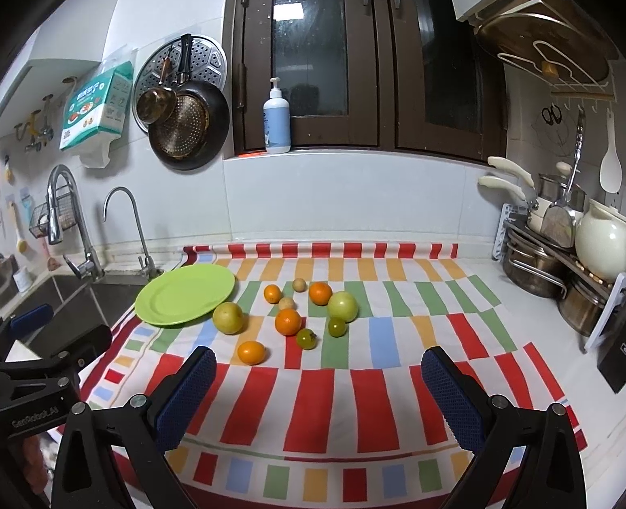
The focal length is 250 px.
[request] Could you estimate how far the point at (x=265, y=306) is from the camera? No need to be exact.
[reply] 43 centimetres
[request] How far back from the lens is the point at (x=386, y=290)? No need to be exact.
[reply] 47 centimetres
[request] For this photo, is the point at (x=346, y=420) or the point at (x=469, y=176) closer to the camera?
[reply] the point at (x=346, y=420)
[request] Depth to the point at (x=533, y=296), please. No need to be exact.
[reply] 41 centimetres
